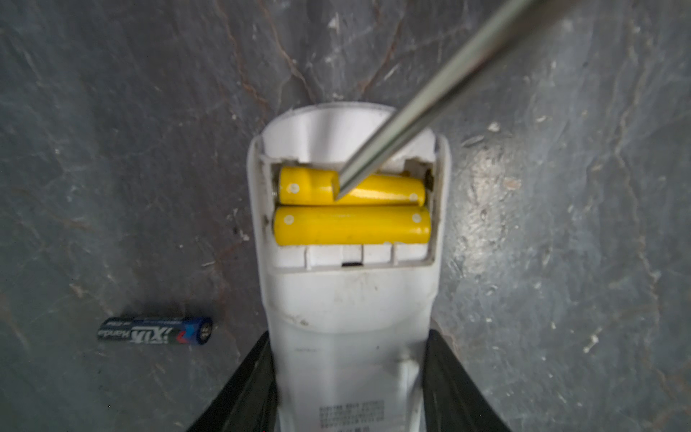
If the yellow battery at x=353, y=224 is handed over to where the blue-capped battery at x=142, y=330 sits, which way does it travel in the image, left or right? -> left
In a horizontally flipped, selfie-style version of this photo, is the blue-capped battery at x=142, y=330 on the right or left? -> right
